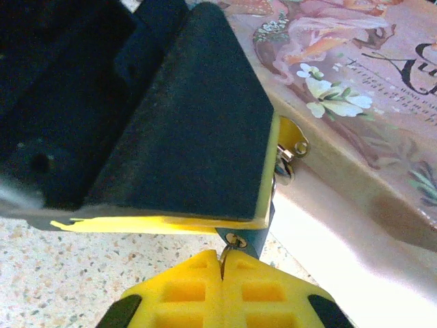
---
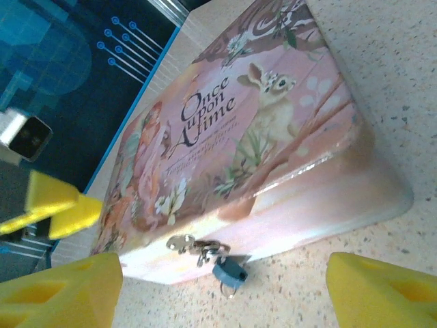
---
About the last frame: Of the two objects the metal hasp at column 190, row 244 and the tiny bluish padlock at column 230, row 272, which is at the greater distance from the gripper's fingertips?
the tiny bluish padlock
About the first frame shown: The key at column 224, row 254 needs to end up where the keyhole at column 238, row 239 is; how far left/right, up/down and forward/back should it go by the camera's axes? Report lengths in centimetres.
right by 0.5cm / up by 0.3cm / forward by 0.8cm
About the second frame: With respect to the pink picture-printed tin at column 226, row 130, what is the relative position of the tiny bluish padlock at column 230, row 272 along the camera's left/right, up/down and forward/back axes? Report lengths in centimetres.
right by 0.4cm / down by 10.0cm / forward by 2.5cm
